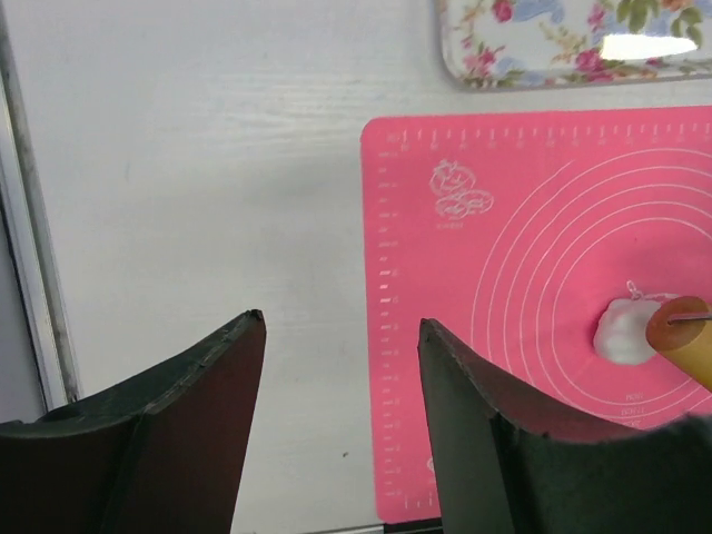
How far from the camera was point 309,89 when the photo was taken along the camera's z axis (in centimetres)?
29.7

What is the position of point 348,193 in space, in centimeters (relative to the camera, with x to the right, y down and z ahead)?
(-0.5, -4.8, 31.4)

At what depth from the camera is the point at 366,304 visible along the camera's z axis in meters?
0.332

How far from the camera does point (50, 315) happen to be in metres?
0.316

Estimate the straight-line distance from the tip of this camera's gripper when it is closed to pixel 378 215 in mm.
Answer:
179

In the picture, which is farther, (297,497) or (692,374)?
(297,497)

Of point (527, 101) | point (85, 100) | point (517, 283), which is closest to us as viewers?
point (85, 100)

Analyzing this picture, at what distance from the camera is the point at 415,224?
1.060 ft

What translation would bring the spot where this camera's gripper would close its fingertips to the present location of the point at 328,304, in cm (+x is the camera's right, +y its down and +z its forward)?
(-1.3, 0.7, 18.0)

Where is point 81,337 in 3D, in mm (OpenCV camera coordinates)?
(-182, 47, 317)

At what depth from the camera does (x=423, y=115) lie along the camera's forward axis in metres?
0.308

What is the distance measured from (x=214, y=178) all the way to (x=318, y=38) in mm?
107

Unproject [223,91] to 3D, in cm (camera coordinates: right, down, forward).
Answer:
(-8.1, -10.6, 29.2)

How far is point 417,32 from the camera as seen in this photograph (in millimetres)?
297

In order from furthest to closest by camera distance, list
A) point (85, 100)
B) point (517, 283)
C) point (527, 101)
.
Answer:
point (517, 283) > point (527, 101) > point (85, 100)

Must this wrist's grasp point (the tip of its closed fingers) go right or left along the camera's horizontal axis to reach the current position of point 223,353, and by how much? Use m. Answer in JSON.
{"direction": "left", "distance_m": 0.025}

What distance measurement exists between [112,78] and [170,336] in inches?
6.47

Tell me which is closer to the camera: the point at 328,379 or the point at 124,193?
the point at 124,193

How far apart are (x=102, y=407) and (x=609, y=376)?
0.377 metres

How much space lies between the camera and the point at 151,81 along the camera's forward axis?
0.941ft

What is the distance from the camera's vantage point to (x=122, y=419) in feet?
0.224

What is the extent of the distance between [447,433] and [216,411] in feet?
0.163

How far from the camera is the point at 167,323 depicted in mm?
320

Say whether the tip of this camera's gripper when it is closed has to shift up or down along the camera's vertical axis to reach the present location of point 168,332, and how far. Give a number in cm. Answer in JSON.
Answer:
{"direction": "down", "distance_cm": 2.5}

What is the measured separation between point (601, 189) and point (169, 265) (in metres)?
0.296

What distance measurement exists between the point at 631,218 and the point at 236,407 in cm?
32.2

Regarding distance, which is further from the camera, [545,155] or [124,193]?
[545,155]
